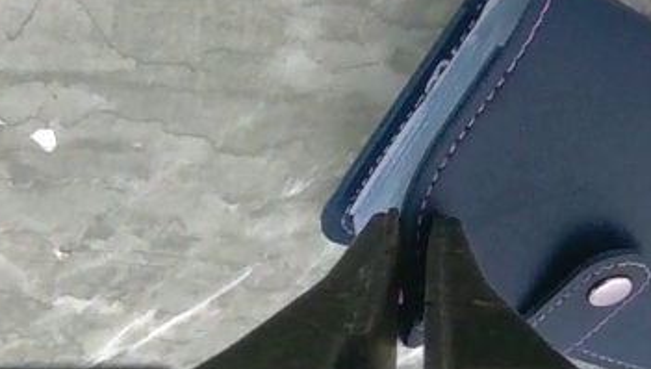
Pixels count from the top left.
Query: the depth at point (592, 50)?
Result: From where the picture was taken, point (592, 50) is about 13.9 centimetres away.
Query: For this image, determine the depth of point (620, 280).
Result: The z-distance from the camera to point (620, 280) is 16.5 centimetres.
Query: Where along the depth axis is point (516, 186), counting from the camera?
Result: Seen from the camera, point (516, 186) lies at a depth of 14.9 centimetres.
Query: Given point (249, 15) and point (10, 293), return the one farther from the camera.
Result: For point (249, 15) versus point (10, 293), the deeper object is point (10, 293).
